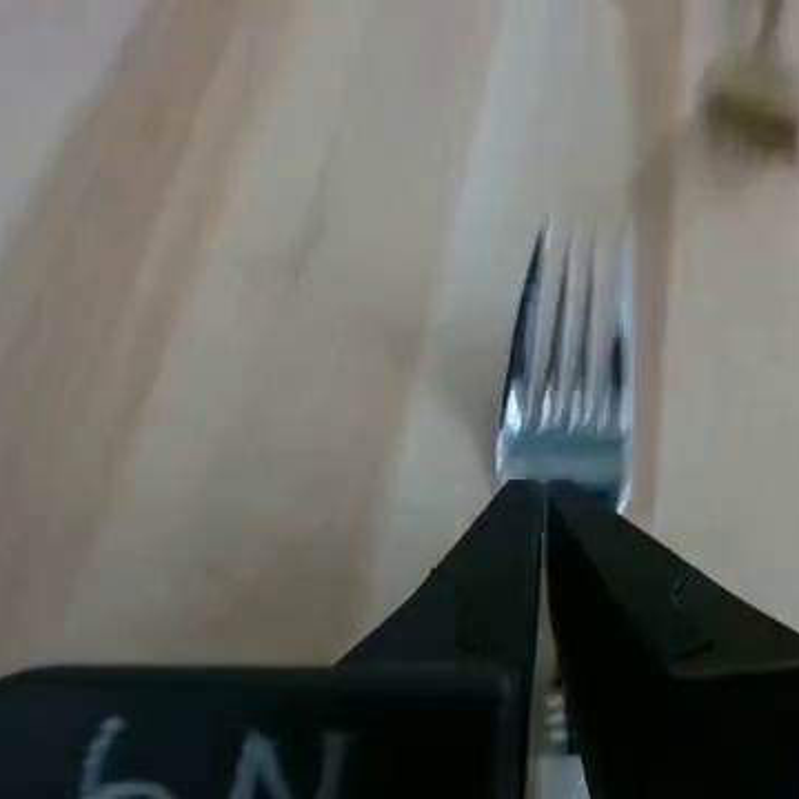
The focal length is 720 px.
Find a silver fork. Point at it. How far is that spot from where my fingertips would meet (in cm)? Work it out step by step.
Where the fingertips would meet: pixel (558, 514), depth ≈ 10.9 cm
Silver fork: pixel (562, 365), depth ≈ 12.9 cm
Ahead = object depth − fingertip depth = 12.9 − 10.9 = 2.0 cm
Right of the fingertips ≈ 0.3 cm
Down from the fingertips ≈ -2.3 cm
Straight-line distance = √(ahead² + right² + down²) = √(2.0² + 0.3² + (-2.3)²) = 3.1 cm
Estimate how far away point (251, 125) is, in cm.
14.6
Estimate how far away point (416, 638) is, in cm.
6.2
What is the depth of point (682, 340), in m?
0.14
